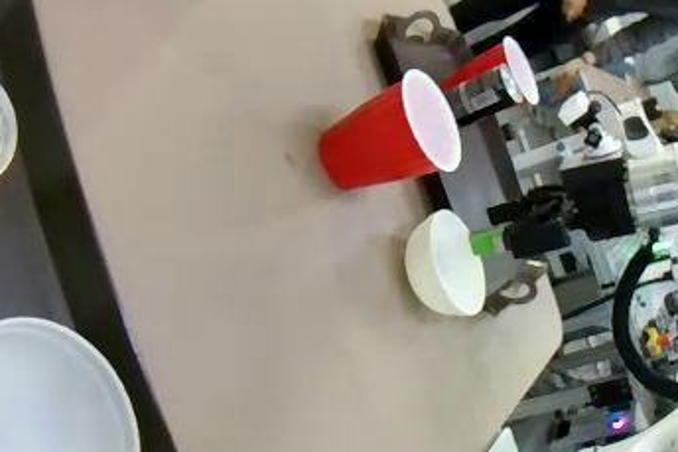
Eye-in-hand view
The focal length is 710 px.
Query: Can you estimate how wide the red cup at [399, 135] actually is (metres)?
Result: 0.078 m
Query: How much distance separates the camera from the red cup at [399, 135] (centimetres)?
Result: 61.7 cm
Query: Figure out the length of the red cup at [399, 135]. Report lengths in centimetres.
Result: 12.9 cm
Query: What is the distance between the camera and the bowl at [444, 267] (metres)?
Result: 0.758 m
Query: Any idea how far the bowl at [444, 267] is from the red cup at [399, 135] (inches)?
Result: 7.4 in
